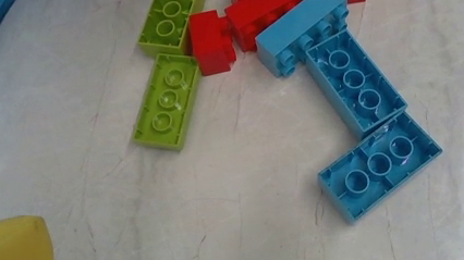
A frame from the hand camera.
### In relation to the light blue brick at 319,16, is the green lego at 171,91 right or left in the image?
left

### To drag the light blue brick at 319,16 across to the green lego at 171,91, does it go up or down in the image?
down

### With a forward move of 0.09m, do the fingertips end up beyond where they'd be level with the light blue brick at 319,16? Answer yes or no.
no

